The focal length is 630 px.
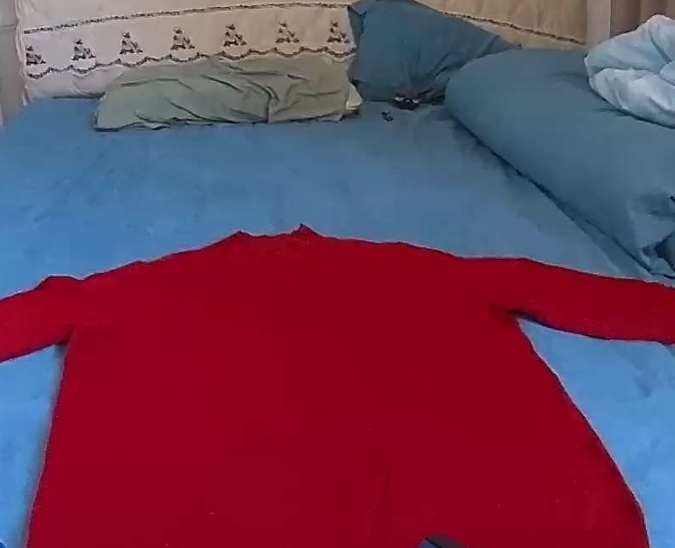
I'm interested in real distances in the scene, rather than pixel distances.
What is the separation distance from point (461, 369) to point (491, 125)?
0.816 meters

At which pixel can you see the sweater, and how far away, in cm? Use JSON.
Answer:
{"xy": [303, 421], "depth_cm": 45.2}

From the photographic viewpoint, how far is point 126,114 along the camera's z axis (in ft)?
4.709

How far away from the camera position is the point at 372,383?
50.6cm

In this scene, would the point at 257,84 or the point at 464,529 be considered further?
the point at 257,84

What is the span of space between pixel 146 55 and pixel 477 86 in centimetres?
97.1

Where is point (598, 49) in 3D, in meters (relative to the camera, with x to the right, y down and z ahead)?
(0.508, -0.446, 1.082)

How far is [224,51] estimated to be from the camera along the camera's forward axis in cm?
176.1

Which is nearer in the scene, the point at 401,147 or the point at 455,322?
the point at 455,322

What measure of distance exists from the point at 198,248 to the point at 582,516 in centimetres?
55.4

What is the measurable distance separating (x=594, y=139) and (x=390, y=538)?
781 millimetres

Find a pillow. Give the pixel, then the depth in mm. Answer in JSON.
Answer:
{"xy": [227, 93], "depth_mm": 1468}

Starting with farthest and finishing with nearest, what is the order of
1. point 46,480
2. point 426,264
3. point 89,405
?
point 426,264, point 89,405, point 46,480

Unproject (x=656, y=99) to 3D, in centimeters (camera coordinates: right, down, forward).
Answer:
(51.2, -29.7, 88.8)

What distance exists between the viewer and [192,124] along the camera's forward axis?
144.7 cm

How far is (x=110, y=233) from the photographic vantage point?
81.2cm

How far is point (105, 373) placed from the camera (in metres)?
0.486

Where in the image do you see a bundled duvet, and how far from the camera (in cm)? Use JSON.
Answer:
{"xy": [666, 177], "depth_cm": 79.7}

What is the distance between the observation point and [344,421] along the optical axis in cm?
45.6

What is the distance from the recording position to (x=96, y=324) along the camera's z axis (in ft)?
1.839
